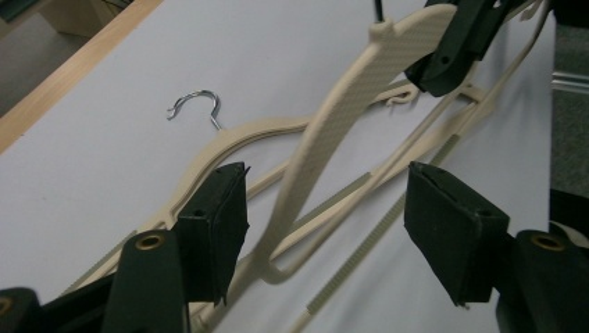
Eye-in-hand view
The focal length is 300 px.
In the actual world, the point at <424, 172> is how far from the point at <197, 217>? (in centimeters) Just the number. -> 6.8
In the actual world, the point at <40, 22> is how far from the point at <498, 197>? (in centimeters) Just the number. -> 240.9
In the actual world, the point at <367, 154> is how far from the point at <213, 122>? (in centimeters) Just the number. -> 15.3
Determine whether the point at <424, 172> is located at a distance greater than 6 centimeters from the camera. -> Yes.
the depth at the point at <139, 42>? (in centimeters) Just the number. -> 39.8
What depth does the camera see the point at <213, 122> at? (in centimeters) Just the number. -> 30.0
